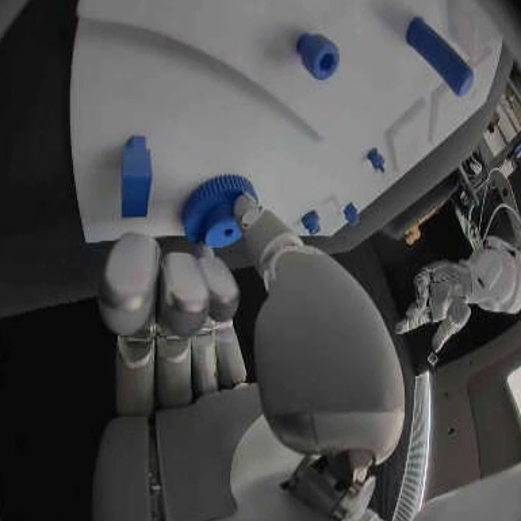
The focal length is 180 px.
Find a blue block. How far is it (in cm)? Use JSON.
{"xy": [134, 177], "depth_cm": 5.9}
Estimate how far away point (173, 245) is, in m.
0.158
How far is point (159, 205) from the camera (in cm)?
11.0
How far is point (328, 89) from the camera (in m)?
0.077
